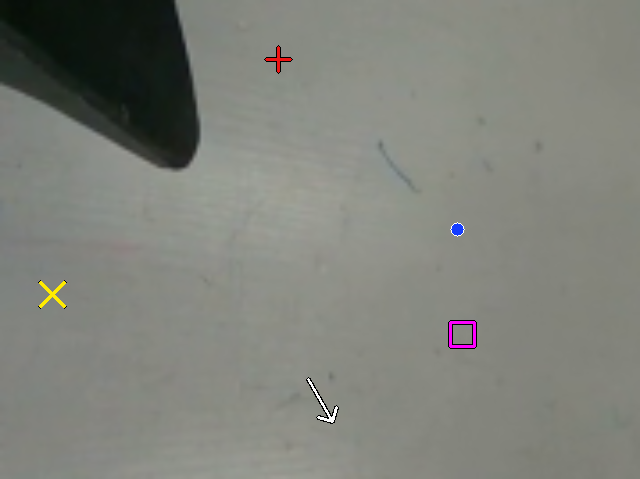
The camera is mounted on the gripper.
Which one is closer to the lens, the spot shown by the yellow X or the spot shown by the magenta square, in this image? The spot shown by the yellow X.
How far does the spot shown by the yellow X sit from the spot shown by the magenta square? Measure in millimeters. Roughly 146 millimetres.
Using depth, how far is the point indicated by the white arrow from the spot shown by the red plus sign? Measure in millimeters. Roughly 119 millimetres.
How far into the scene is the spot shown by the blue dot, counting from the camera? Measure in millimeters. Roughly 325 millimetres.
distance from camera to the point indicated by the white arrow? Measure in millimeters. Roughly 286 millimetres.
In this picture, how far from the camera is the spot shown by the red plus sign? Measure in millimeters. Roughly 292 millimetres.
